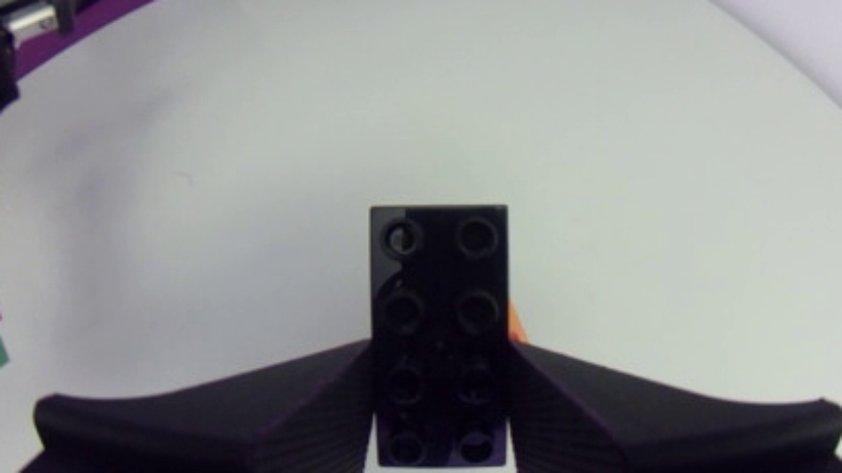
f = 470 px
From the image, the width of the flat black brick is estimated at 3.1 centimetres.
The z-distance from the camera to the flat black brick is 10.3 centimetres.
